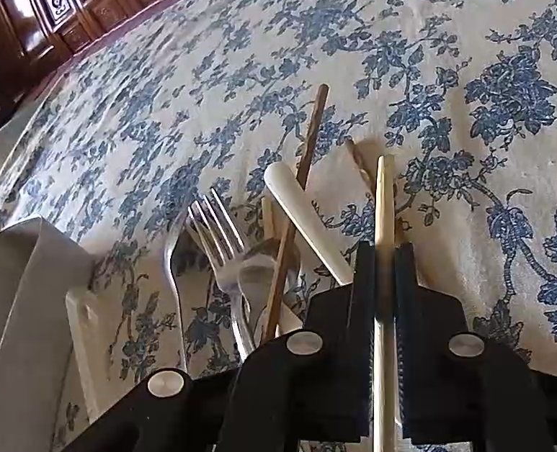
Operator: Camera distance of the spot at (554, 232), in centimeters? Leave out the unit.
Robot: 15.2
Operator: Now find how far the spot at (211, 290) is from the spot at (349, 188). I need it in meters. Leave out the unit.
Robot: 0.095
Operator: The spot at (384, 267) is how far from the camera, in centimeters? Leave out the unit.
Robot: 11.8
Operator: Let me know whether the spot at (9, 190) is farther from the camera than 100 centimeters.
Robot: no
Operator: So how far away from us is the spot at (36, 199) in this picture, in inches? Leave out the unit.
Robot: 19.9
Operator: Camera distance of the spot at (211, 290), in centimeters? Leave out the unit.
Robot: 24.6
